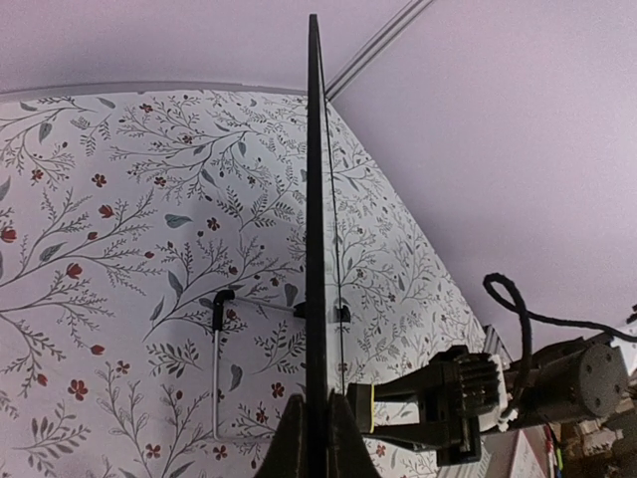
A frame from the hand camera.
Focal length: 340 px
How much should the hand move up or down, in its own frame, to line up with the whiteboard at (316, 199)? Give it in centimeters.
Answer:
up 4.4 cm
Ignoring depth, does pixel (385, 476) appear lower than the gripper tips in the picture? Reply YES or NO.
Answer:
YES
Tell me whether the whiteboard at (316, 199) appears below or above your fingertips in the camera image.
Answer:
above
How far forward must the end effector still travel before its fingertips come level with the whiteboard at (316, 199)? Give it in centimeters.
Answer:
5.8 cm
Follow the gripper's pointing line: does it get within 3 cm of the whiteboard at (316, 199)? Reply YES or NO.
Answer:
NO
